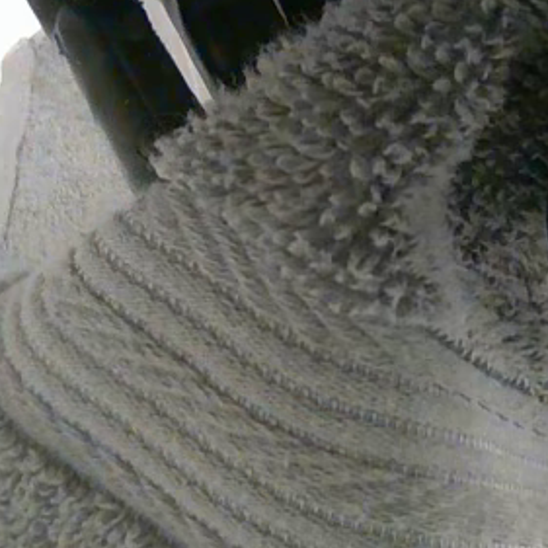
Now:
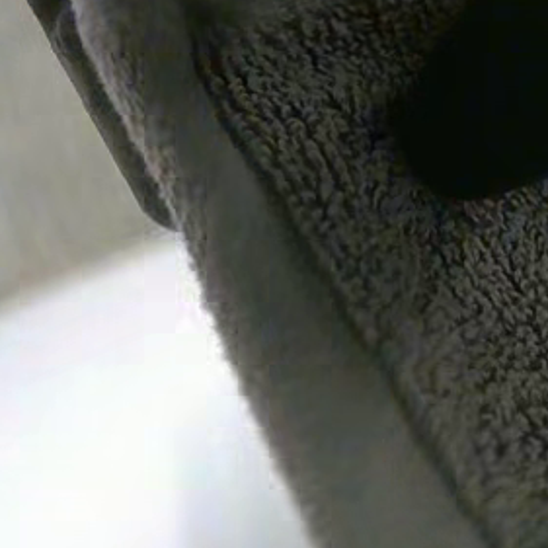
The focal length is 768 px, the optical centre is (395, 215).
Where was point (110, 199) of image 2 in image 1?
out of view
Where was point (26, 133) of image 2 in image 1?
out of view
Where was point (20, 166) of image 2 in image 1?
out of view
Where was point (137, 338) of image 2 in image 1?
out of view
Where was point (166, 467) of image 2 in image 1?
out of view
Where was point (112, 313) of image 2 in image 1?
out of view
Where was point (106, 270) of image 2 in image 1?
out of view
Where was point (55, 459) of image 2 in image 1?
out of view
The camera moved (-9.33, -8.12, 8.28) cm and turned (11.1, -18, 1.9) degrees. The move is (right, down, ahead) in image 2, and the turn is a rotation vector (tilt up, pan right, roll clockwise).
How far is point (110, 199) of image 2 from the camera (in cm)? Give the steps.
Match in image 1: out of view, so can't triangulate
Depth by eye ≈ 59.2 cm
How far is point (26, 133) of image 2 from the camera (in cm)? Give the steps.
Match in image 1: out of view, so can't triangulate
Depth by eye ≈ 55.9 cm
